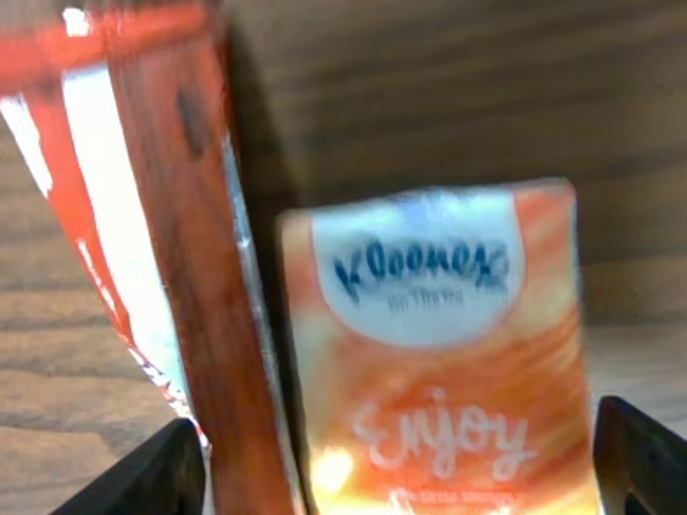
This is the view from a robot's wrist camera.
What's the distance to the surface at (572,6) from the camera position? 11.8 cm
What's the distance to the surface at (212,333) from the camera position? 12.4 cm
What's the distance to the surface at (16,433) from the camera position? 15.8 cm
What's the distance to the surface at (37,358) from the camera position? 15.5 cm
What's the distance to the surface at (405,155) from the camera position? 12.9 cm
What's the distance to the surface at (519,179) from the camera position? 12.3 cm
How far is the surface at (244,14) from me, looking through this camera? 13.5 cm
